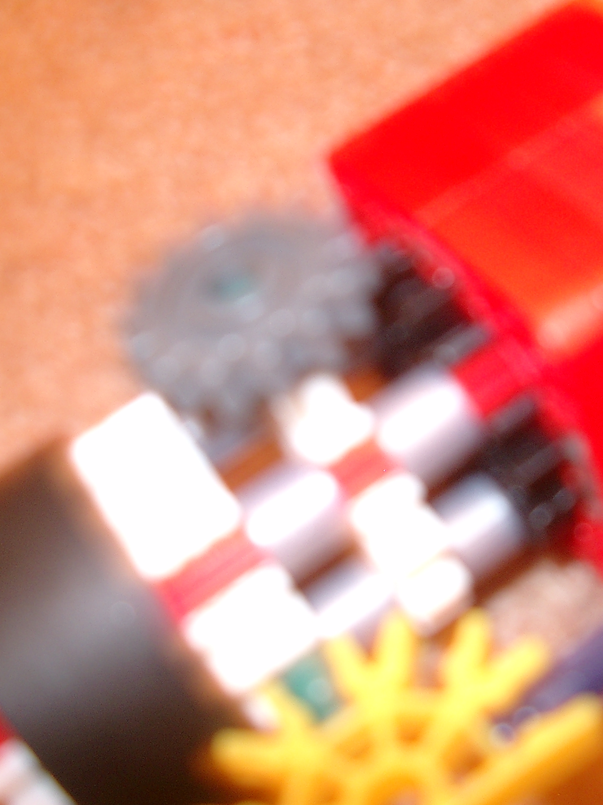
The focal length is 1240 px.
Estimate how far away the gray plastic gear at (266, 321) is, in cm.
13.8
